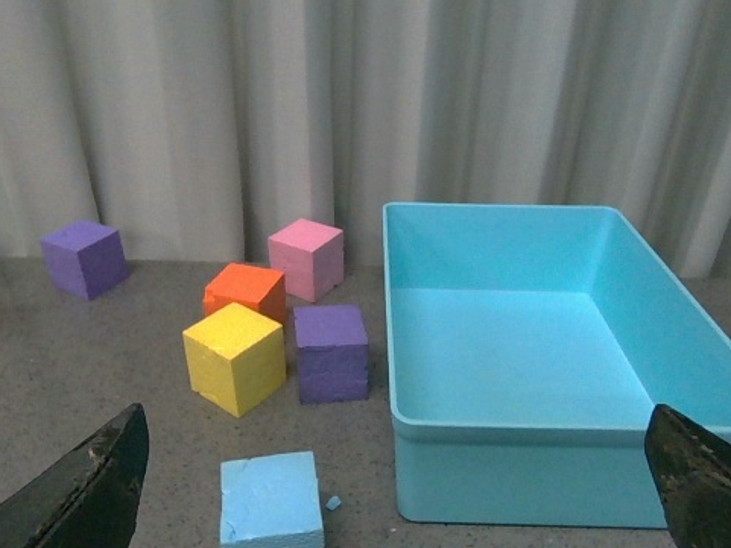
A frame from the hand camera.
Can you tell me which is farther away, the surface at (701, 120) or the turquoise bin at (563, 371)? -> The surface at (701, 120) is the farther one.
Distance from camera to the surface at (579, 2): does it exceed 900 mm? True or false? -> false
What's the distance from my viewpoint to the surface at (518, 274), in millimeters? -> The surface at (518, 274) sits about 668 mm away.
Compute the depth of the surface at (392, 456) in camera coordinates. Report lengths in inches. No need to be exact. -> Roughly 18 in from the viewpoint.
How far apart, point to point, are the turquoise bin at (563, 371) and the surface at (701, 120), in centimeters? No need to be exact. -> The distance is about 35 cm.
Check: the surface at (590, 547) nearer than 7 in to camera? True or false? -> false
